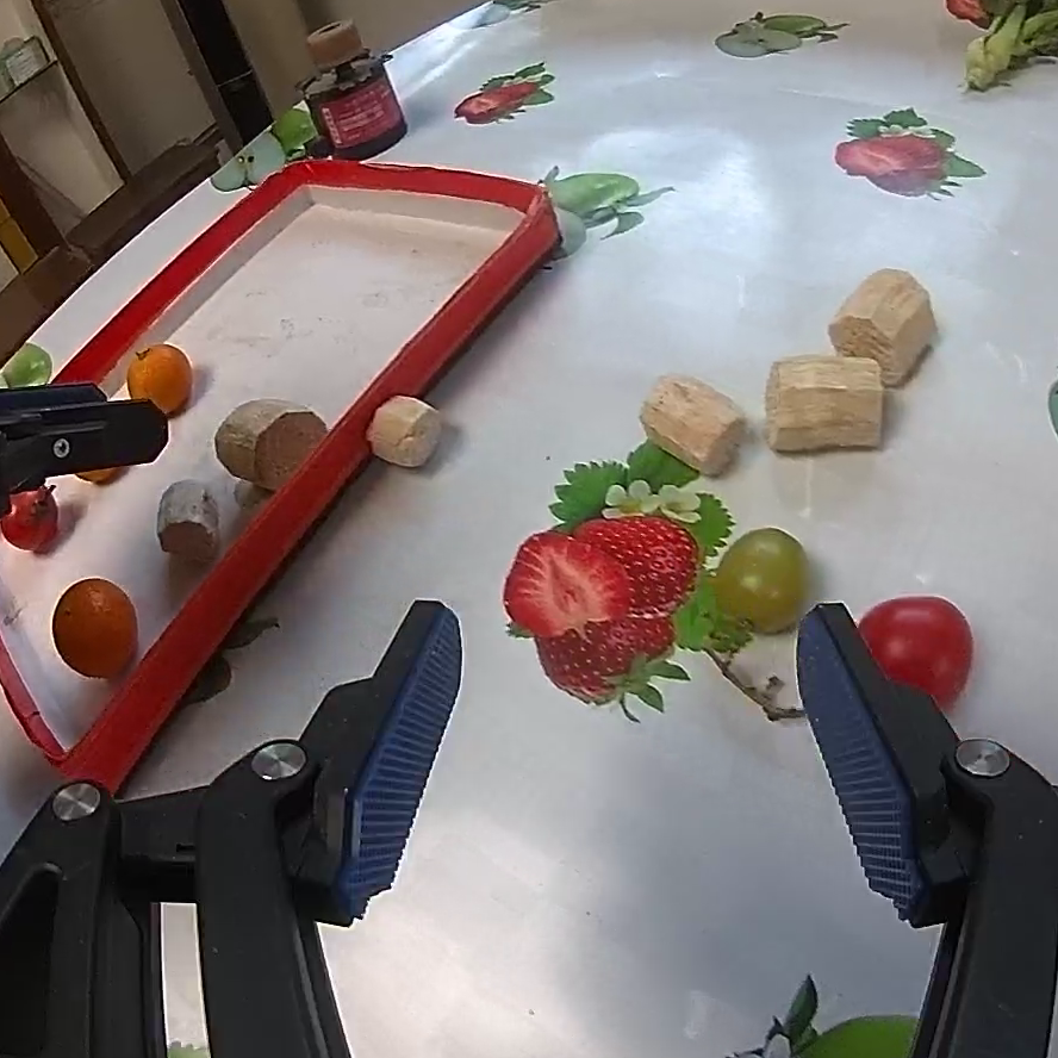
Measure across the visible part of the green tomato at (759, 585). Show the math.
Physical span ≈ 2.7 cm
Opposite edges: (740, 624), (786, 533)
Span in pixels = sqrt((786 - 740)^2 + (624 - 533)^2) = 102 px
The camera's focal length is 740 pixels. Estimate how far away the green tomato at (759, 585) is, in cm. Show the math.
Distance from the camera = focal length * physical span / span in pixels = 740 * 2.7 / 102 = 19.6 cm
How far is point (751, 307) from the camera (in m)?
0.278
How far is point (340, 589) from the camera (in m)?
0.227
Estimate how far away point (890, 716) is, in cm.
8.5
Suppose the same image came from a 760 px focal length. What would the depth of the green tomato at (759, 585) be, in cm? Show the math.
Distance from the camera = focal length * physical span / span in pixels = 760 * 2.7 / 102 = 20.1 cm
